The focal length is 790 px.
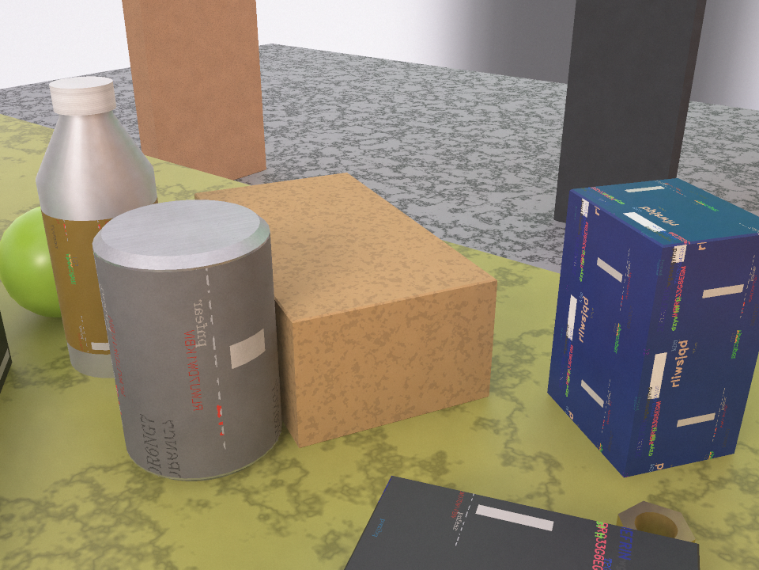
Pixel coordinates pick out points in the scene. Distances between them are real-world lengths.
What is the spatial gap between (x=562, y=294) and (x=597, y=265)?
0.038 m

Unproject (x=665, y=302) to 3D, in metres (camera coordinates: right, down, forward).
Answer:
(0.116, 0.007, 0.319)

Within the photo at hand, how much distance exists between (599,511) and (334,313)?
0.468 ft

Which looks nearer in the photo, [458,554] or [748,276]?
[458,554]

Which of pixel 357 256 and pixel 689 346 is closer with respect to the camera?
pixel 689 346

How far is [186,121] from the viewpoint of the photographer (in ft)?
9.391

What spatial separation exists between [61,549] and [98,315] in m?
0.135

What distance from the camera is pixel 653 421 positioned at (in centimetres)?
34.6

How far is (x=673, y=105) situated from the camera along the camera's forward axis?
234.5cm

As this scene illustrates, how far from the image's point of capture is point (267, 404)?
358 mm

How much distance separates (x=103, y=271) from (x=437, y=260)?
0.545ft

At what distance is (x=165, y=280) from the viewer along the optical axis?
30.7cm

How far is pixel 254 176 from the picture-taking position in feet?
10.416

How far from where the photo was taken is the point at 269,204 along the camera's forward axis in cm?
48.2

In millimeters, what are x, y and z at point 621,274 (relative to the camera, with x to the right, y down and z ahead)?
(103, -5, 337)

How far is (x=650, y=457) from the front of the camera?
35.5cm

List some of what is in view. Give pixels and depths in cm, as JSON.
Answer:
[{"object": "box", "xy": [656, 322], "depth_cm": 32.3}]

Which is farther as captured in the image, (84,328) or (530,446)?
(84,328)
